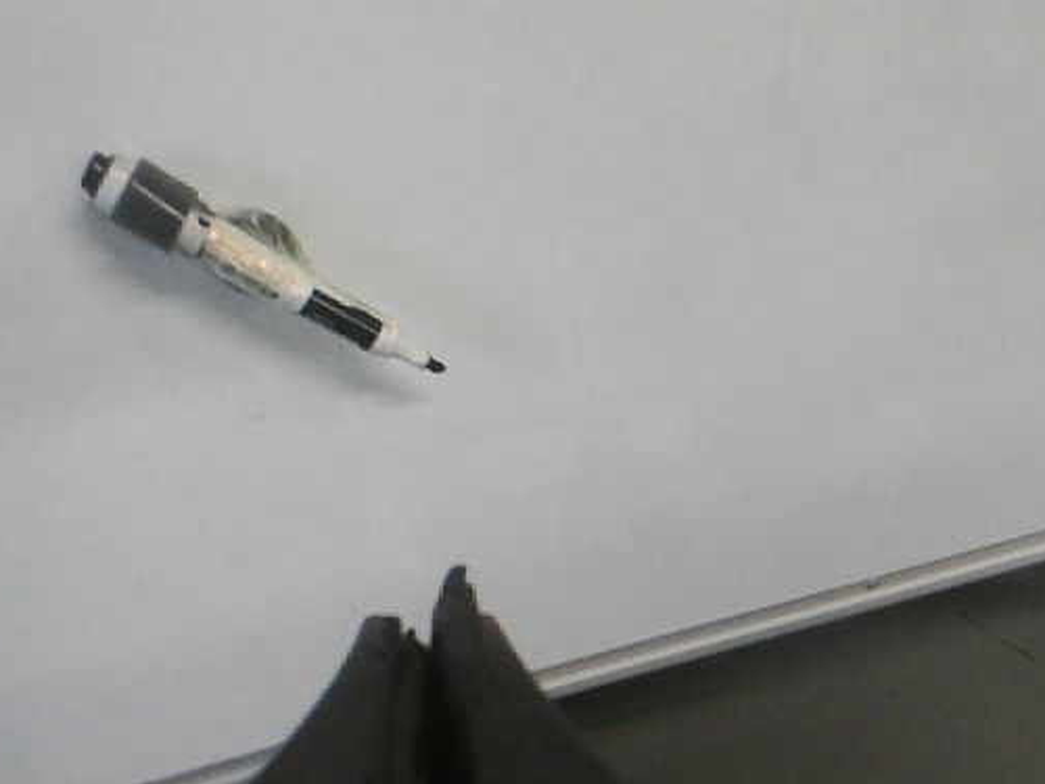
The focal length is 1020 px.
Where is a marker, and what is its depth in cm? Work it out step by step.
Pixel: (253, 251)
Endpoints: (86, 167), (387, 317)
Apparent size = sqrt((387 - 86)^2 + (317 - 167)^2) = 336 px
Actual size ≈ 10.9 cm
Distance from the camera = focal length * actual size / apparent size = 1020 * 10.9 / 336 = 33.1 cm
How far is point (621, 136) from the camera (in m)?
0.376
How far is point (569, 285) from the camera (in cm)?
39.7
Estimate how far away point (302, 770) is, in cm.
8.5
